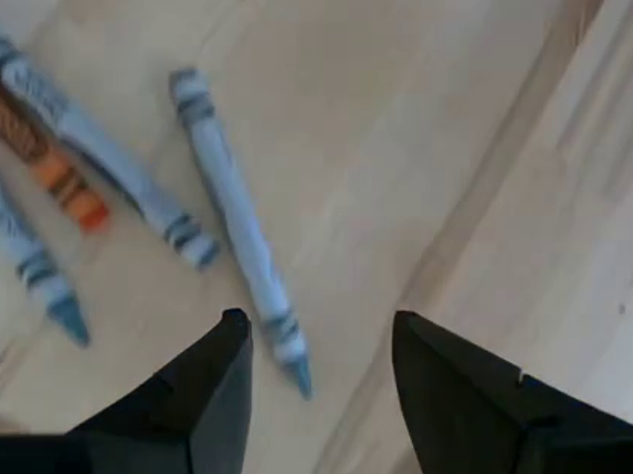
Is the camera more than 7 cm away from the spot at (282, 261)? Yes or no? Yes
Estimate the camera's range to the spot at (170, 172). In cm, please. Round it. 13
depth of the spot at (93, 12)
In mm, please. 128
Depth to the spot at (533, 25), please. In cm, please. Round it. 16
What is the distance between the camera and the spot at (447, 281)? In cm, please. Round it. 15
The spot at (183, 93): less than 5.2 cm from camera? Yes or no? No
